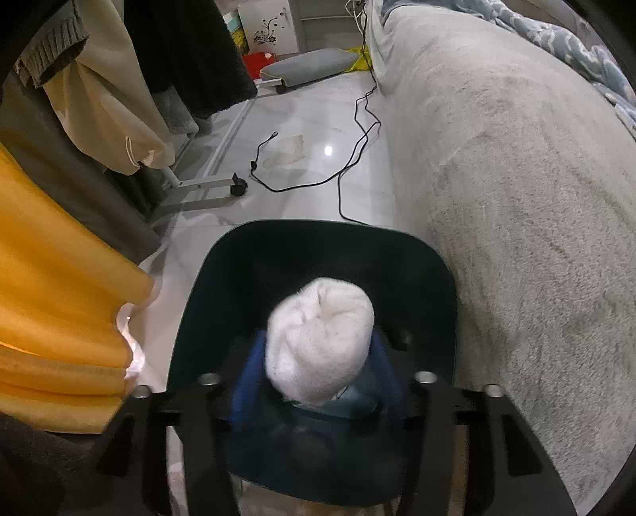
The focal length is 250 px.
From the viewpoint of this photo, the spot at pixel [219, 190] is 64.7 cm away.
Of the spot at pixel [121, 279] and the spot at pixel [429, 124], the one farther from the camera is the spot at pixel [121, 279].
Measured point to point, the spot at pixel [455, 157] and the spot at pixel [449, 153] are 1.2 cm apart.
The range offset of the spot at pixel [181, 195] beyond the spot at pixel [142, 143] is 38.7 cm.
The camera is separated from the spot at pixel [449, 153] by 15.8 cm.
